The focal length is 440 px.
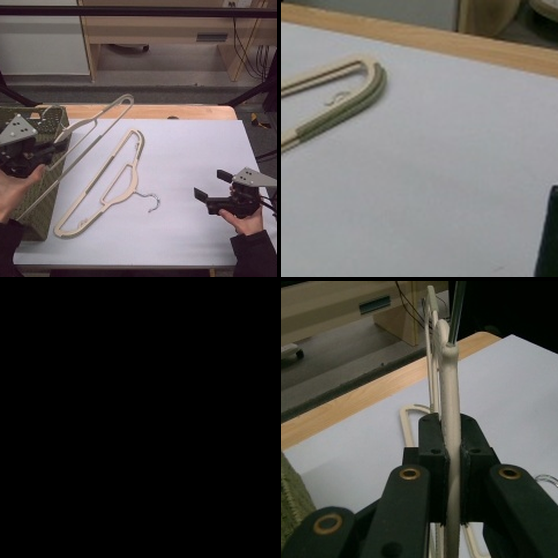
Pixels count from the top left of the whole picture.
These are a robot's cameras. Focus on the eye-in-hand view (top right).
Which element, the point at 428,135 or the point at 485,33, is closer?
the point at 428,135

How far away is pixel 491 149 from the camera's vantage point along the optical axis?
0.344 meters

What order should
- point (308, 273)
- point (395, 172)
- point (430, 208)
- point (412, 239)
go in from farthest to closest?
point (395, 172)
point (430, 208)
point (412, 239)
point (308, 273)

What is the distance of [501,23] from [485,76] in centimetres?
159.4

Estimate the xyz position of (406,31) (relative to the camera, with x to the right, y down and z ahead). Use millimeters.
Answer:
(-19, -128, 559)

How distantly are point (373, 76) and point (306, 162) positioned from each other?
11.5 centimetres

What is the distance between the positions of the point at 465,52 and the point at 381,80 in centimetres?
13.5

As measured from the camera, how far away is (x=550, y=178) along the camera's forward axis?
0.320 meters

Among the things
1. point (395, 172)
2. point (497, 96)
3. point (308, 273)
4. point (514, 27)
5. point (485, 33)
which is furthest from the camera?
point (514, 27)

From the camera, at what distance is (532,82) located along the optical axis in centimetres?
42.3

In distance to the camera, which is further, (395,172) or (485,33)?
(485,33)

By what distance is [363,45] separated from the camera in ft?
1.593

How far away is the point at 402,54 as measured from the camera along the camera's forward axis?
0.470 meters

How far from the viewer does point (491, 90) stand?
411 millimetres

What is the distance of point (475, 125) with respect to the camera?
369mm

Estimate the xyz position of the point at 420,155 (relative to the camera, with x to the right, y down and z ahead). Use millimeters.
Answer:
(-1, 13, 336)

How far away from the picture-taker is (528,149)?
1.132 ft

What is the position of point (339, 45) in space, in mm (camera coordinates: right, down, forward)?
(-88, -101, 486)

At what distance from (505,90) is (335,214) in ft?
0.654

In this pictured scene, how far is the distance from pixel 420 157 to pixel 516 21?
1.828 metres

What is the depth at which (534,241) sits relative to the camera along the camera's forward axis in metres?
0.274

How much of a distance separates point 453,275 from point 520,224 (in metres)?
0.058

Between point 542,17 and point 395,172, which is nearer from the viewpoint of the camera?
point 395,172
